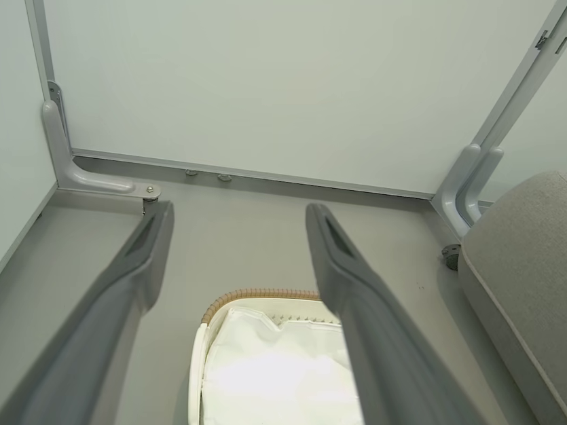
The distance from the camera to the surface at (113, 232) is 69 cm.
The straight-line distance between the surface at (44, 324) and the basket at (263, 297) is 38 cm.
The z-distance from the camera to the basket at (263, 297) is 49 cm.
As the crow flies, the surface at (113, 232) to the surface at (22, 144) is 26 cm.
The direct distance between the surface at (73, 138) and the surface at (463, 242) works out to 93 cm.
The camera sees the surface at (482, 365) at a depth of 67 cm.
